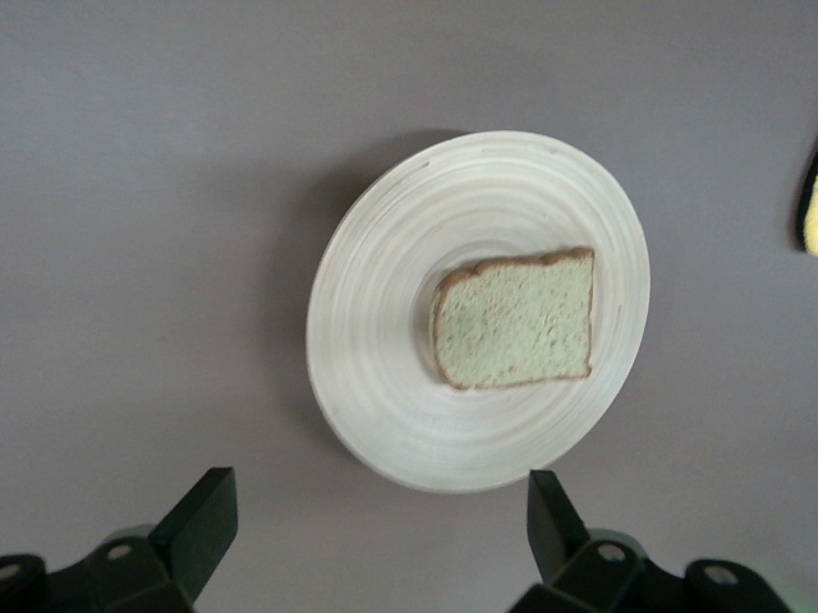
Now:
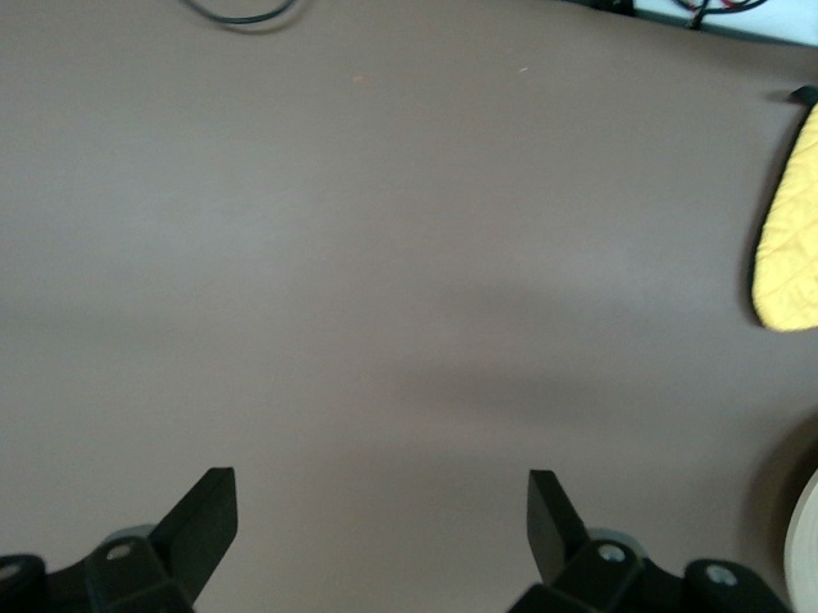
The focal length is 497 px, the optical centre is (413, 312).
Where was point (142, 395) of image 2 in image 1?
[208, 371]
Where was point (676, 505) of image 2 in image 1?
[714, 416]
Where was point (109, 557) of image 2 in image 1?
on the gripper
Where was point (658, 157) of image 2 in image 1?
[750, 81]
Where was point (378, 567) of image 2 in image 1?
[468, 513]
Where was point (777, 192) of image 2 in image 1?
out of view
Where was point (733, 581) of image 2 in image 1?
on the gripper
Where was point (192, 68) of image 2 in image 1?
out of view
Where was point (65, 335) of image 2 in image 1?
[96, 305]
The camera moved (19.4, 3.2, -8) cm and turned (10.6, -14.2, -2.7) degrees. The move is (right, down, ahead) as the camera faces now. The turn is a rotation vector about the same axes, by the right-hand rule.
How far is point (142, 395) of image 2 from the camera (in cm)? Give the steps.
In image 1: (208, 371)
Lens distortion: small
Without the rotation = (208, 371) rotated by (-10.6, 14.2, 2.7) degrees = (332, 454)
Disparity in x = 332 - 142 = 190 px
Pixels from centre = 332 - 413 = -81 px
Depth = (focal length * move right - pixels from centre * move ahead) / disparity = (497 * 19.4 - (-81) * (-8)) / 190 = (9641.8 - 648) / 190 = 8993.8 / 190 = 47.3 cm
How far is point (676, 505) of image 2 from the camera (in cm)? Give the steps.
In image 1: (714, 416)
Lens distortion: small
Without the rotation = (714, 416) rotated by (-10.6, 14.2, 2.7) degrees = (940, 577)
Disparity in x = 940 - 676 = 264 px
Pixels from centre = 940 - 413 = 527 px
Depth = (focal length * move right - pixels from centre * move ahead) / disparity = (497 * 19.4 - 527 * (-8)) / 264 = (9641.8 - (-4216)) / 264 = 13857.8 / 264 = 52.5 cm
